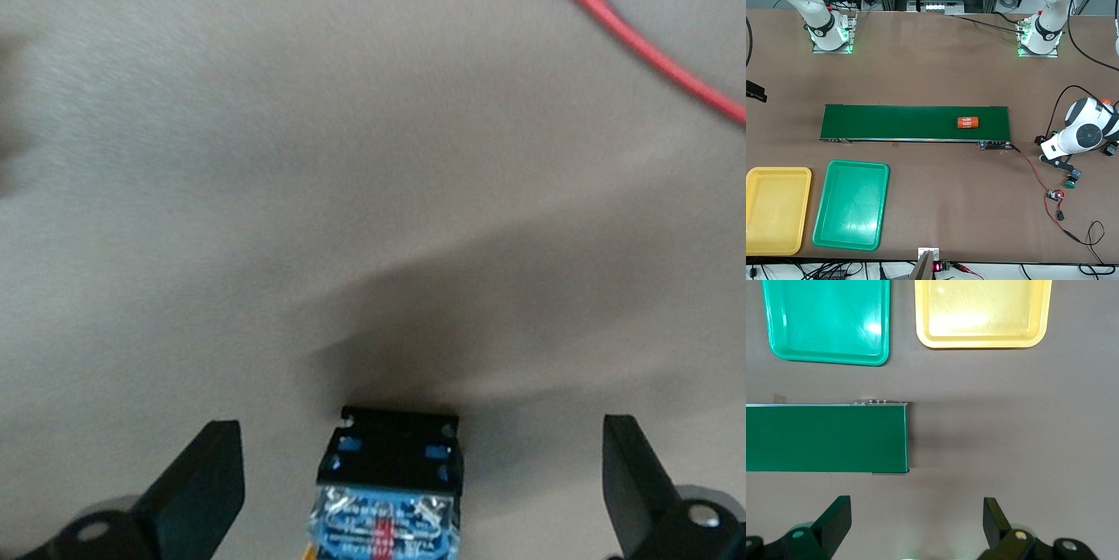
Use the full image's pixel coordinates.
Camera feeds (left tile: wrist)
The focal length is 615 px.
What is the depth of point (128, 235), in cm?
15.1
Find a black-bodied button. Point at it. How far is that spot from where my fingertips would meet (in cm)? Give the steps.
Where the fingertips would meet: pixel (426, 431), depth ≈ 16.4 cm
Black-bodied button: pixel (389, 487), depth ≈ 14.3 cm
Forward = object depth − fingertip depth = 14.3 − 16.4 = -2.1 cm
Right of the fingertips ≈ -0.7 cm
Down from the fingertips ≈ 0.5 cm
Total distance = √(forward² + right² + down²) = √((-2.1)² + (-0.7)² + 0.5²) = 2.3 cm
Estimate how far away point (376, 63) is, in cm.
13.5
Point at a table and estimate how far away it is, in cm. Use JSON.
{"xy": [269, 130], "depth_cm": 14.1}
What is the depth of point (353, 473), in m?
0.146
